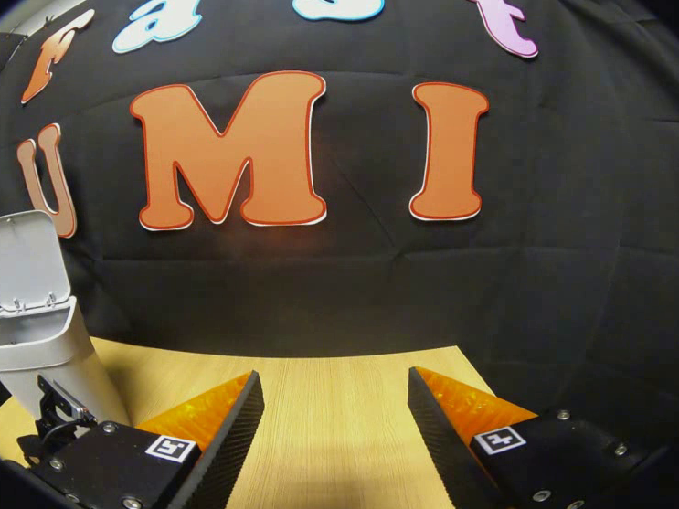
Q1. How far is the spot at column 143, row 104 from where the picture was taken? Reply in plain English.
A1. Depth: 379 mm.

Q2. How far is the spot at column 490, row 212 from where the picture was taken? Reply in plain English.
A2. Depth: 551 mm.

Q3. How far is the spot at column 194, row 430 from where the picture was taken? Reply in plain English.
A3. Depth: 80 mm.

Q4. How far is the spot at column 487, row 440 from where the picture was taken? Reply in plain English.
A4. Depth: 65 mm.

Q5. How far is the spot at column 82, row 240 from where the picture was taken? Reply in plain English.
A5. Depth: 458 mm.

Q6. How far is the spot at column 134, row 185 from where the picture was taken? Reply in plain English.
A6. Depth: 438 mm.

Q7. Estimate depth: the spot at column 317, row 441. Reply in plain English.
A7. Estimated at 389 mm.

